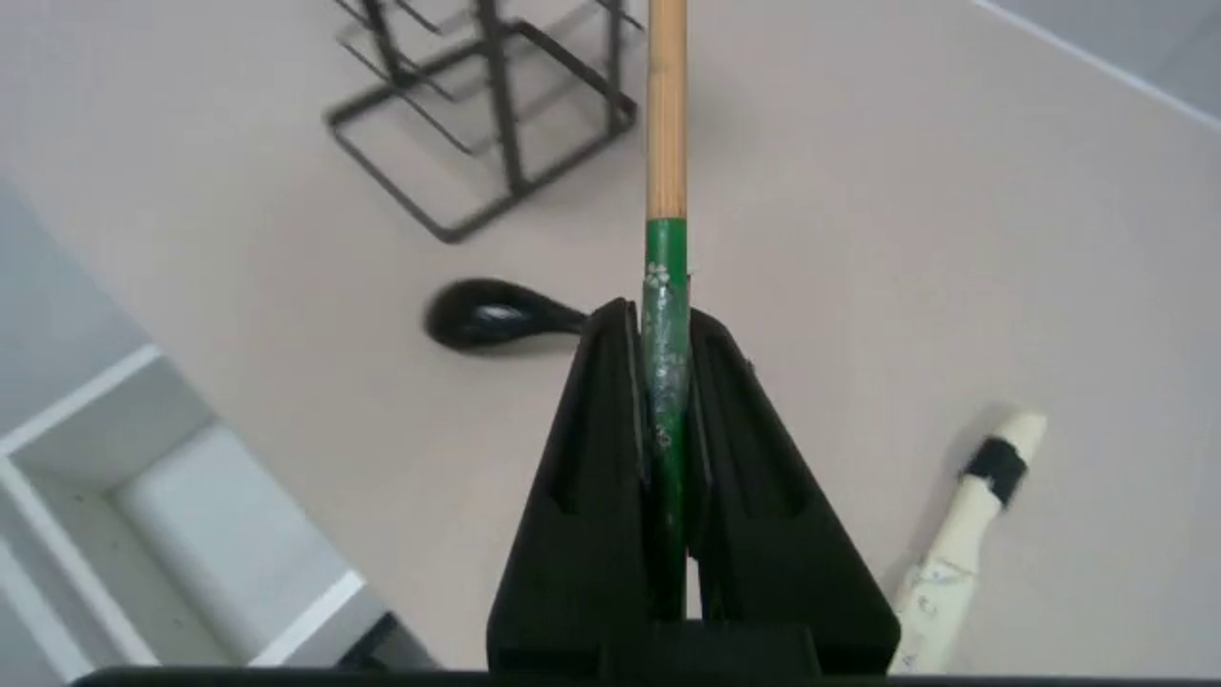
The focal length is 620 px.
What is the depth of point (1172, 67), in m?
0.436
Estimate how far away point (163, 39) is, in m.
0.428
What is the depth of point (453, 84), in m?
0.445
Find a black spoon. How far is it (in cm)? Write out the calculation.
Location: (485, 312)
Edges: (427, 320), (553, 301)
Size in pixels = √((553 - 427)² + (320 - 301)²) = 127 px
True size ≈ 6.7 cm
Depth = focal length × true size / size in pixels = 620 × 6.7 / 127 = 32.7 cm
